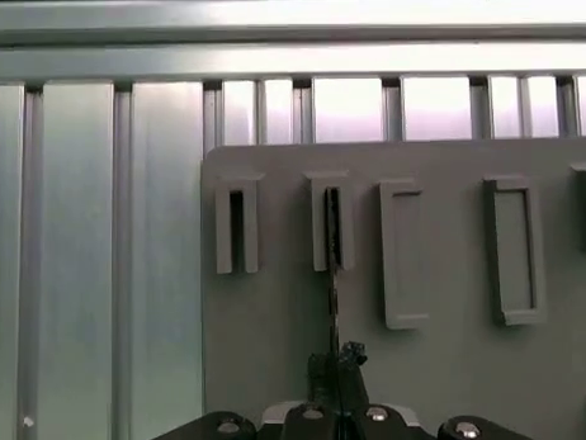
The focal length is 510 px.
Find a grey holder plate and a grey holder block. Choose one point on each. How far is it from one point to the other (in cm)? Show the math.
Grey holder plate: at (488, 307), depth ≈ 20.9 cm
Grey holder block: at (514, 241), depth ≈ 20.2 cm
Gap across the image ≈ 3.0 cm
Depth gap = 20.9 − 20.2 = 0.7 cm
Total distance = √(gap across the image² + depth gap²) = √(3.0² + 0.7²) = 3.1 cm
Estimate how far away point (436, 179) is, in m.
0.212
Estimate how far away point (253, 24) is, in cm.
21.8
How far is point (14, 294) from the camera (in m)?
0.210
